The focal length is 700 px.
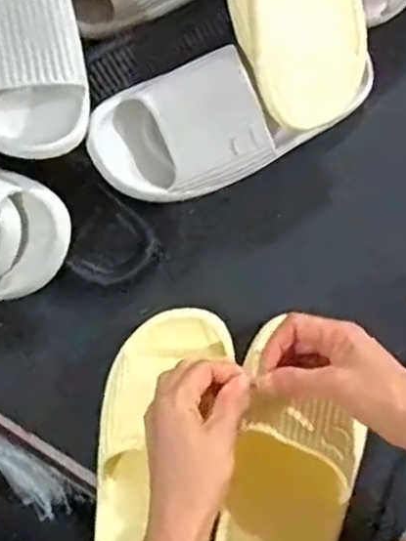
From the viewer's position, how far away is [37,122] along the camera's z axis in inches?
22.32

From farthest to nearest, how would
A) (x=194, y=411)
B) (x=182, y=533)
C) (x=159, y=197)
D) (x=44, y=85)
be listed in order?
(x=159, y=197), (x=44, y=85), (x=194, y=411), (x=182, y=533)

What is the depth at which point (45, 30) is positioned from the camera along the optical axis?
1.751 ft

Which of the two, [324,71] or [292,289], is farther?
[292,289]

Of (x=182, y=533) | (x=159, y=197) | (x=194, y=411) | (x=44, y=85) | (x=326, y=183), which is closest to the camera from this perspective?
(x=182, y=533)

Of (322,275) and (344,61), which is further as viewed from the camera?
(322,275)

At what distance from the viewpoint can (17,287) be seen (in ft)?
1.950

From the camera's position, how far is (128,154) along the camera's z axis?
60.1 centimetres

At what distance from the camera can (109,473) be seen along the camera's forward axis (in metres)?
0.559

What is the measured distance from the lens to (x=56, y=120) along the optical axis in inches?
22.51

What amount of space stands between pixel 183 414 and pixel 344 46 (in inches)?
13.93

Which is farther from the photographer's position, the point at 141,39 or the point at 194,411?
the point at 141,39

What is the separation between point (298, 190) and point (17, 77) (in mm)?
298

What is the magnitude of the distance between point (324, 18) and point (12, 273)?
0.347 m

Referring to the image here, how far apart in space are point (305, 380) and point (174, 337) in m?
0.127

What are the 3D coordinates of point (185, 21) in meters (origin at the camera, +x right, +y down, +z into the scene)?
(-0.016, -0.231, 0.640)

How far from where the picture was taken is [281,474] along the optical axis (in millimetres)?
540

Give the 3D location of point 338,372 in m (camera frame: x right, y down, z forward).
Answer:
(0.094, 0.071, 0.500)

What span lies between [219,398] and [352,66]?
325mm

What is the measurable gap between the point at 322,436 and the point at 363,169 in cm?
29.7

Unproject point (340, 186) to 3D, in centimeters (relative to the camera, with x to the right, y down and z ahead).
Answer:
(13.8, -8.5, 70.6)

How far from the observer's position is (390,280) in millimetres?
711

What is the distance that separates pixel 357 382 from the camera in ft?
1.615
